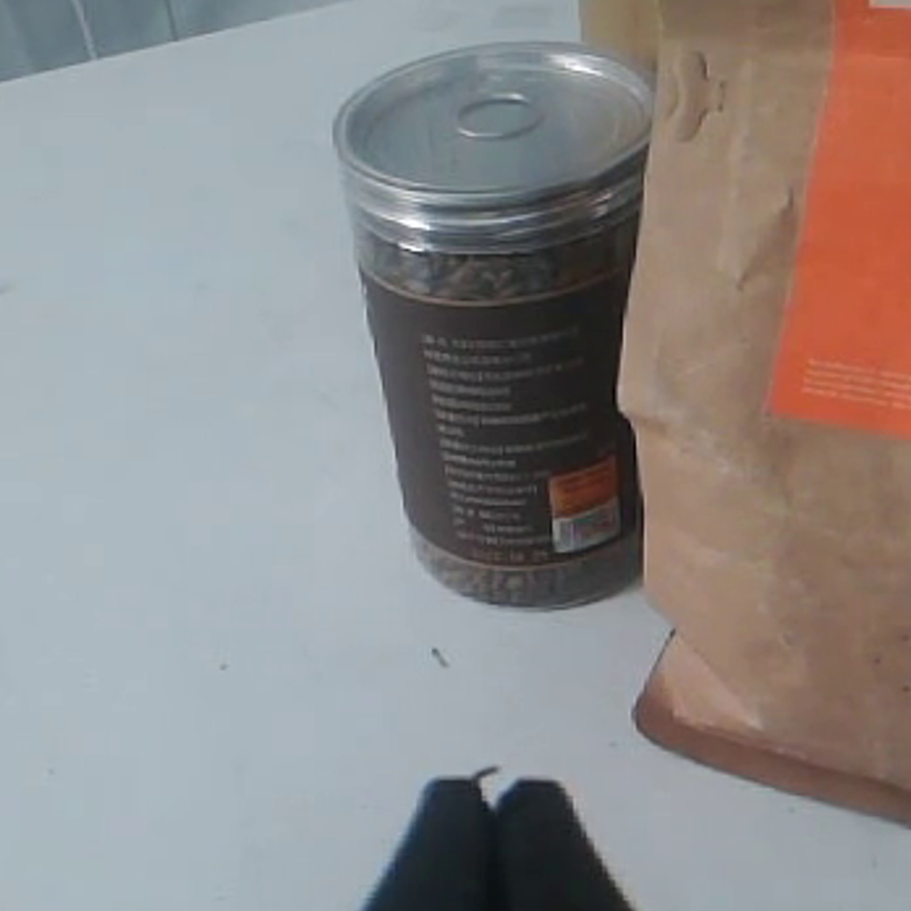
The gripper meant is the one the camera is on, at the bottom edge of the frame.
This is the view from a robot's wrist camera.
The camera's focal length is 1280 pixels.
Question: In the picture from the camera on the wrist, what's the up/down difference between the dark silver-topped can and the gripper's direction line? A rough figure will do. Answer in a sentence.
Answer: The gripper's vertical error to the dark silver-topped can, expressed in its own frame, is 17 millimeters up.

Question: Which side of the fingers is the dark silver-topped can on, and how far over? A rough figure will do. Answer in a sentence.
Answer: Compared with the fingertips, the dark silver-topped can sits off to the side by 3 millimeters right.

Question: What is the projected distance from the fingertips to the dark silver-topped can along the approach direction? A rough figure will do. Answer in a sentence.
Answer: The forward offset of the dark silver-topped can from the gripper's fingertips along the gripper's pointing direction is 168 millimeters.

